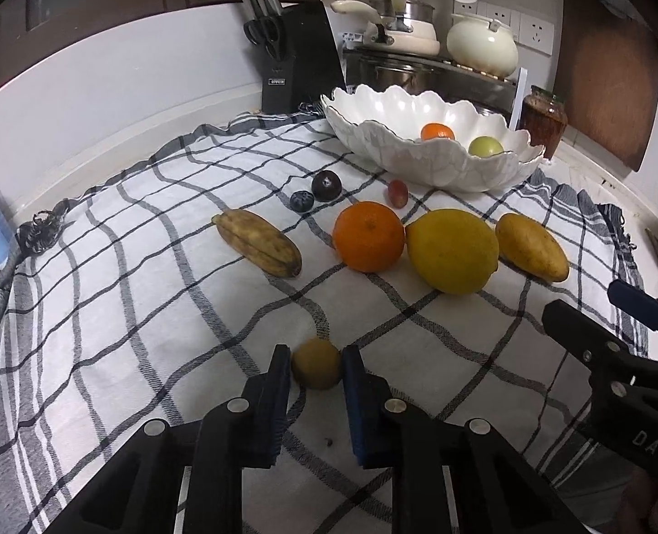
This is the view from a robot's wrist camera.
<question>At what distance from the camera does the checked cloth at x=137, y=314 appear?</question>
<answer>6.4 in</answer>
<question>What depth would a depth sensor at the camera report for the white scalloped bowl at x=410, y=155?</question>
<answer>9.1 in</answer>
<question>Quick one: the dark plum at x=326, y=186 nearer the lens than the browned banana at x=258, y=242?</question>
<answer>No</answer>
